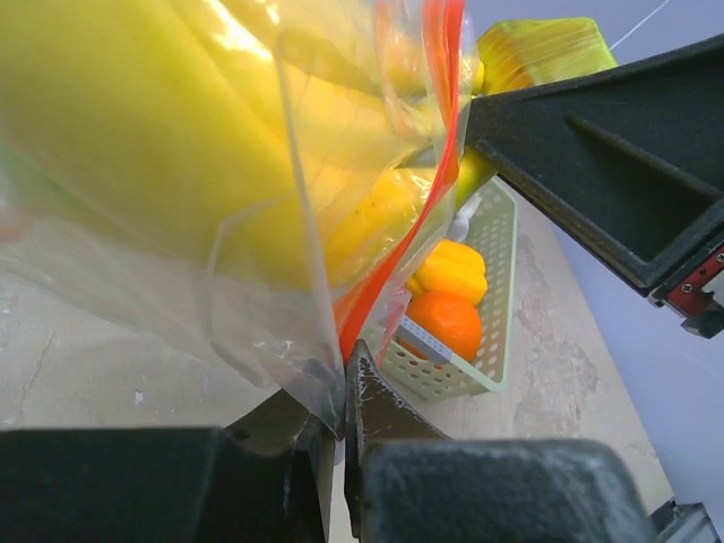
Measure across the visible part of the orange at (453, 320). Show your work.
Actual span ~ 6.9 cm
Opposite edges: (420, 295), (480, 341)
Span in the image = sqrt((480 - 420)**2 + (341 - 295)**2) = 76 px
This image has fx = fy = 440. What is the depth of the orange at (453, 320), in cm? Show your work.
Distance from the camera = focal length * actual span / span in the image = 440 * 6.9 / 76 = 39.9 cm
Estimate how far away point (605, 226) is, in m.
0.110
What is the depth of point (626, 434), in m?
0.626
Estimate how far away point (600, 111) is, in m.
0.121
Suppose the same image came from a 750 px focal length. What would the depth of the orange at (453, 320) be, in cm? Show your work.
Distance from the camera = focal length * actual span / span in the image = 750 * 6.9 / 76 = 68.1 cm
